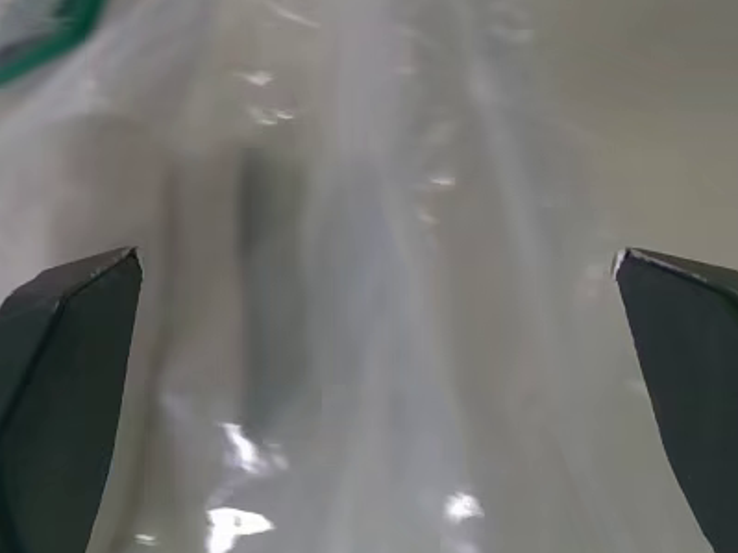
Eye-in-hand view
* **the bag at pixel (376, 165) z-depth:** 8.2 inches
* **camera proximity the spot at pixel (335, 404) vs the spot at pixel (315, 191):** the spot at pixel (335, 404)
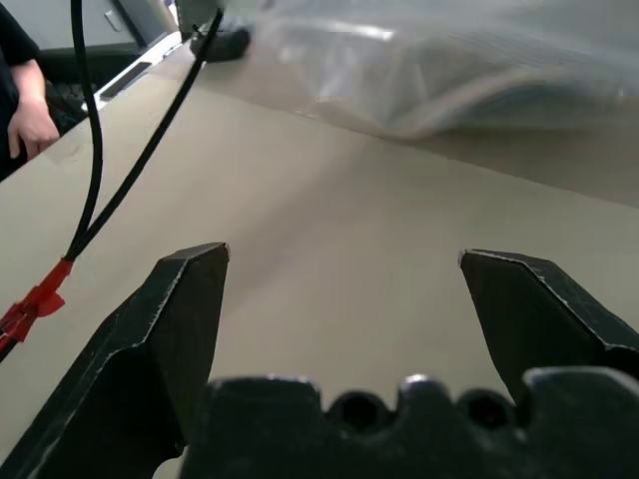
* **the spot at pixel (576, 365) z-depth:** 2.4 inches
* **camera proximity the spot at pixel (213, 463) vs the spot at pixel (14, 127):** the spot at pixel (213, 463)
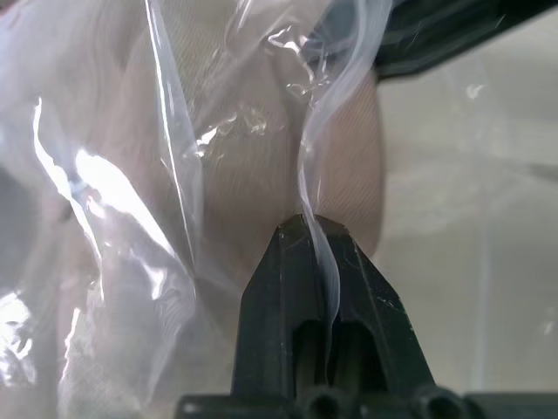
* **the cap at pixel (261, 148) z-depth:** 3.8 inches
* **camera proximity the spot at pixel (374, 330) vs the spot at pixel (263, 85):** the spot at pixel (374, 330)
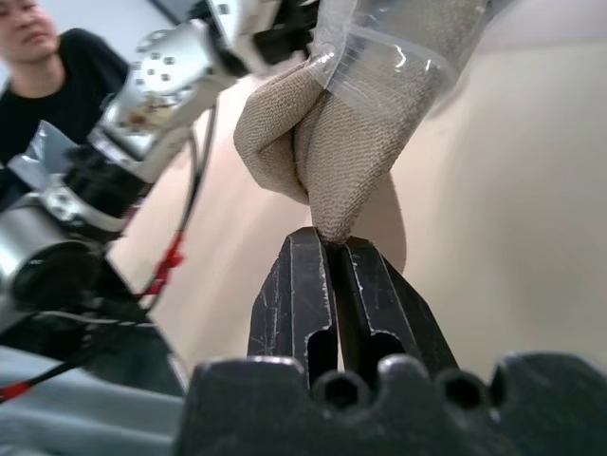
* **the person at pixel (46, 56) z-depth:** 32.1 inches
* **camera proximity the spot at pixel (39, 39) vs the spot at pixel (255, 71):** the spot at pixel (255, 71)
